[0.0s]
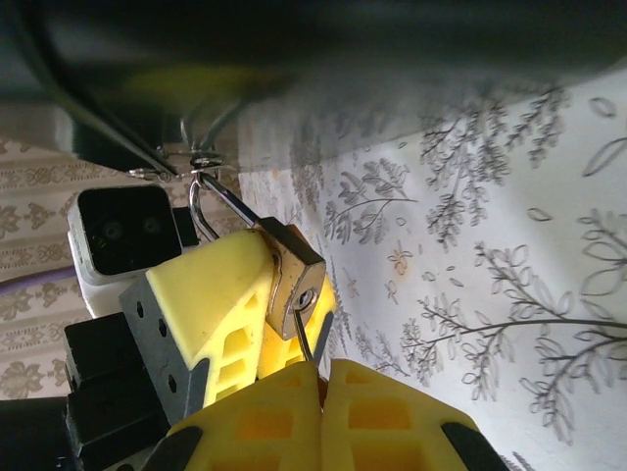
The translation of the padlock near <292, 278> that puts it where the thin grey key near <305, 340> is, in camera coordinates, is 0.3 cm to the right, 2.1 cm down and 1.3 cm forward.
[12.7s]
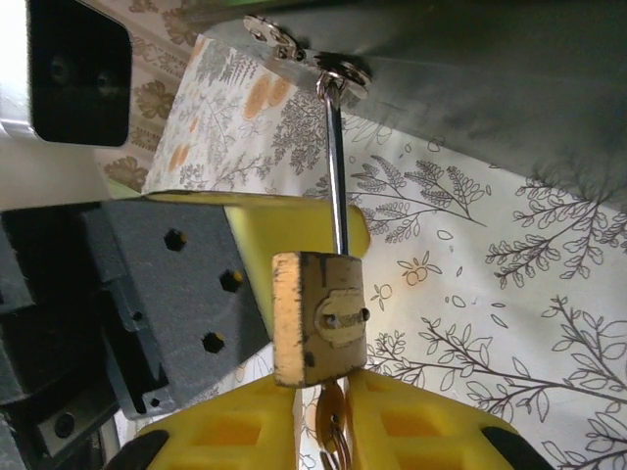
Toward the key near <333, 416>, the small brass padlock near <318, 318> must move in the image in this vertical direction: down.
